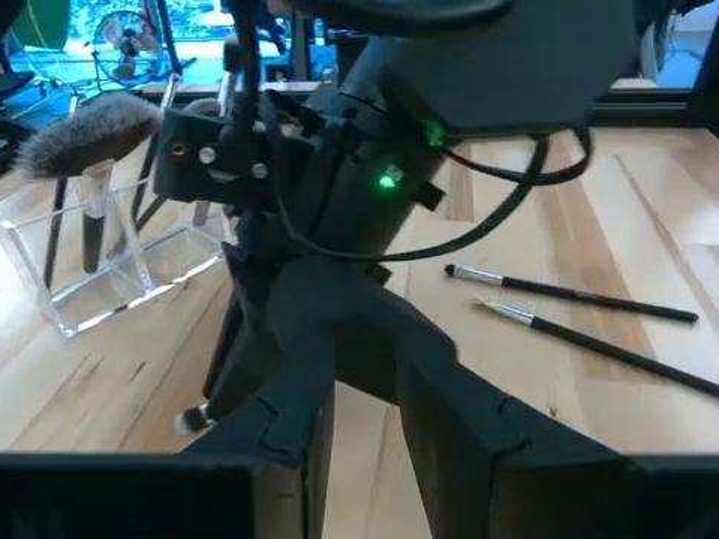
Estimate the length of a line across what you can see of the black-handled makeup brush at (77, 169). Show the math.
Real span ≈ 4.8 cm
Edges: (21, 145), (109, 183)
Span in the image = √((109 - 21)² + (183 - 145)²) = 96 px
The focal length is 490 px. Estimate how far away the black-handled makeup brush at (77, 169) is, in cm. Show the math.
Distance = focal length × real span / span in the image = 490 × 4.8 / 96 = 24.5 cm
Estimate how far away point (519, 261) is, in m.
0.334
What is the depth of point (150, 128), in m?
0.256
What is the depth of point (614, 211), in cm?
37.7
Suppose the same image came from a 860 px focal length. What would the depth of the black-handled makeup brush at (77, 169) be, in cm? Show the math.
Distance = focal length × real span / span in the image = 860 × 4.8 / 96 = 43.0 cm
